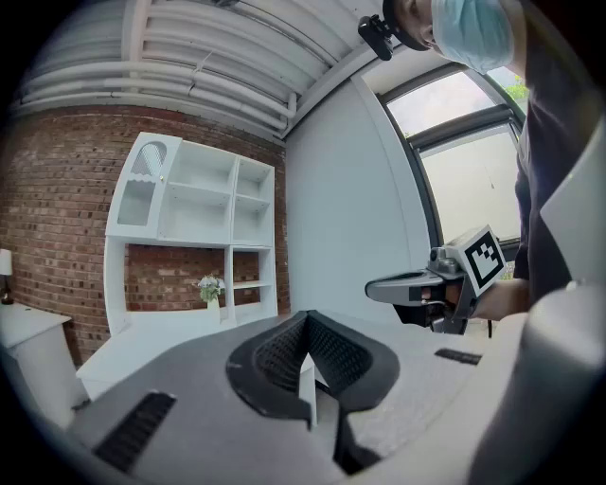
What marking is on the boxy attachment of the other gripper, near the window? It has a black-and-white square marker printed on it.
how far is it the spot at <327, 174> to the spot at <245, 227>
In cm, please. 80.2 cm
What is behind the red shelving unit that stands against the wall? The shelving unit is white; brick is behind it.
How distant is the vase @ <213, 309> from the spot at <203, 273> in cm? 30.9 cm
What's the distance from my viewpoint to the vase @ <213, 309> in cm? 75.9 cm
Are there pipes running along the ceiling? Yes, white pipes run along the ceiling.
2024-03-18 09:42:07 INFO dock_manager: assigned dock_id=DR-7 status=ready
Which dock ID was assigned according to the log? The assigned dock ID is DR-7.
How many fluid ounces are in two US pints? 32 fluid ounces
